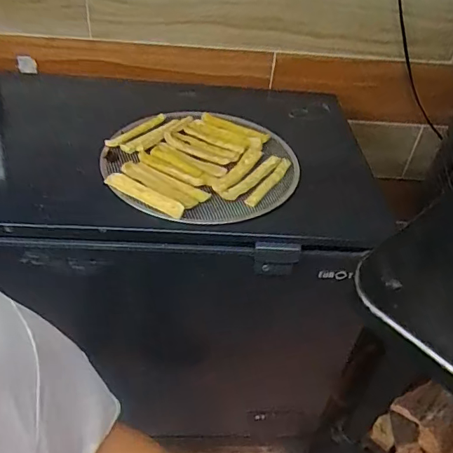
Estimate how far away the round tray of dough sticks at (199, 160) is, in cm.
94.3
